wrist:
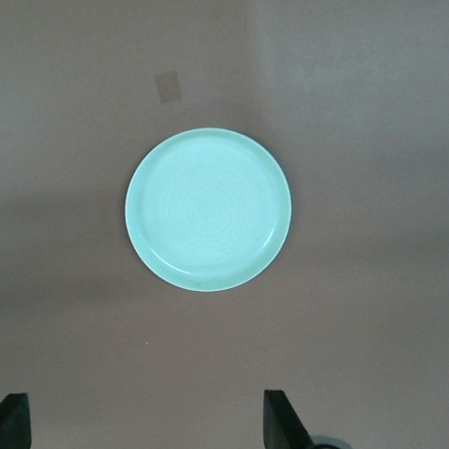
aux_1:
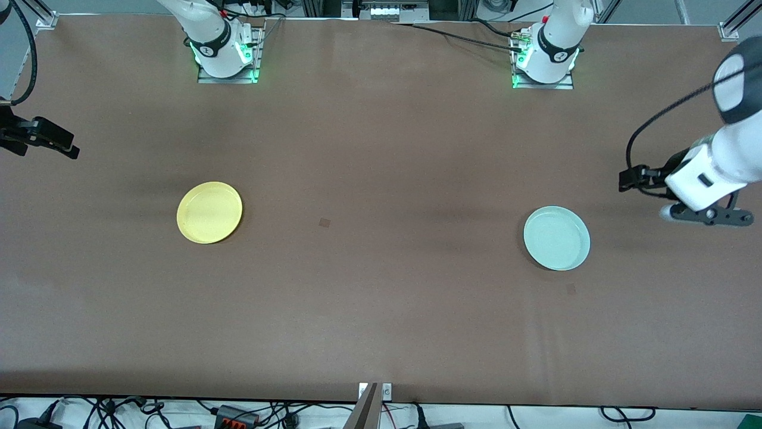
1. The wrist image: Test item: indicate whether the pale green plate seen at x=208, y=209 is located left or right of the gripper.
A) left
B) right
B)
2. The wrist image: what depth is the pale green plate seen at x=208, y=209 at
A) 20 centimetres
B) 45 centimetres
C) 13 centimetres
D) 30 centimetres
B)
